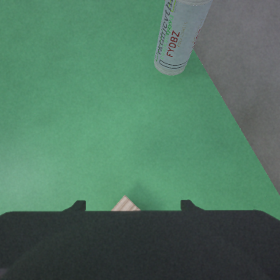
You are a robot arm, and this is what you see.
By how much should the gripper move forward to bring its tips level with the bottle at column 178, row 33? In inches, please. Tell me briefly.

Around 5.9 inches forward.

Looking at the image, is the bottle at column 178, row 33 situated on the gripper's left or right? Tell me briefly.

My answer: right.

